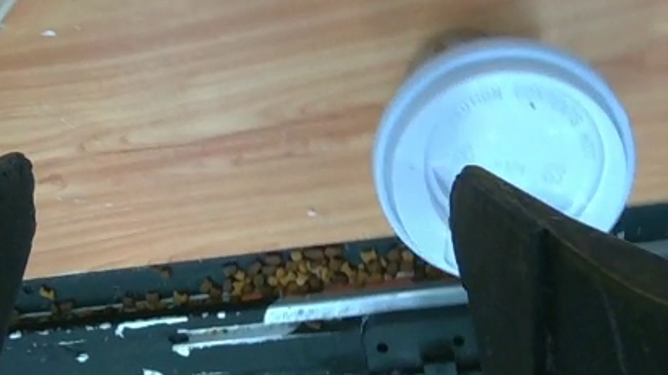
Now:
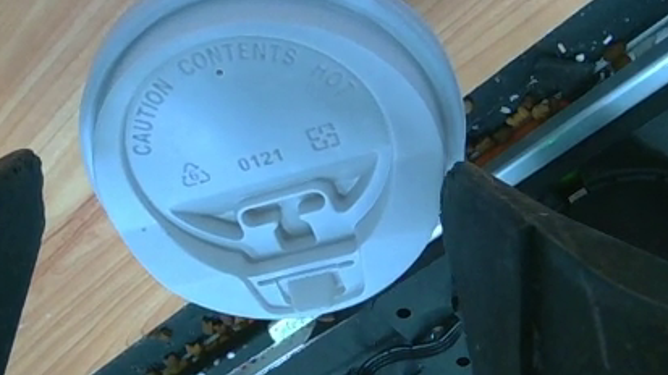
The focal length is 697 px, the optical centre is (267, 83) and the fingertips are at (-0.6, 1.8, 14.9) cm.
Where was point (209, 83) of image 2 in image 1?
[523, 108]
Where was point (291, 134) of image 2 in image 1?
[539, 163]
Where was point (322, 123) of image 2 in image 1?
[561, 166]
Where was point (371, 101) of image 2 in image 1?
[599, 171]
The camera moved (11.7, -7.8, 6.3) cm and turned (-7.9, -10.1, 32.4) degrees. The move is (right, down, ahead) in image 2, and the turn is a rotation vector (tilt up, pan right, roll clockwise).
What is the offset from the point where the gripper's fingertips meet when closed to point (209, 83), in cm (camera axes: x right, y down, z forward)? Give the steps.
In image 1: (523, 108)
Lens distortion: small
Without the rotation = (523, 108) rotated by (7.9, 10.1, -32.4) degrees = (616, -178)
Parallax in x = 616 - 209 = 407 px
Pixels from centre = 616 - 267 = 349 px
Depth = (focal length * move right - pixels from centre * move ahead) / parallax = (697 * 11.7 - 349 * 6.3) / 407 = (8154.9 - 2198.7) / 407 = 5956.2 / 407 = 14.6 cm
Right of the camera = (x - centre x) * depth / focal length = (209 - 267) * 14.6 / 697 = -1.2 cm
Down from the camera = (y - centre y) * depth / focal length = (83 - 83) * 14.6 / 697 = 0.0 cm
Offset = (right, down, depth) - fingertips = (-1.2, 0.0, 14.6) - (-0.6, 1.8, 14.9) = (-0.6, -1.8, -0.3) cm
Between the fingers? maybe
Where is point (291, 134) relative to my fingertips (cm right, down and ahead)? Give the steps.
In image 1: (539, 163)
Lens distortion: small
Without the rotation = (539, 163) rotated by (7.9, 10.1, -32.4) degrees = (663, -136)
Parallax in x = 663 - 291 = 372 px
Pixels from centre = 663 - 267 = 396 px
Depth = (focal length * move right - pixels from centre * move ahead) / parallax = (697 * 11.7 - 396 * 6.3) / 372 = (8154.9 - 2494.8) / 372 = 5660.1 / 372 = 15.2 cm
Right of the camera = (x - centre x) * depth / focal length = (291 - 267) * 15.2 / 697 = 0.5 cm
Down from the camera = (y - centre y) * depth / focal length = (134 - 83) * 15.2 / 697 = 1.1 cm
Offset = (right, down, depth) - fingertips = (0.5, 1.1, 15.2) - (-0.6, 1.8, 14.9) = (1.1, -0.7, 0.3) cm
Between the fingers? maybe
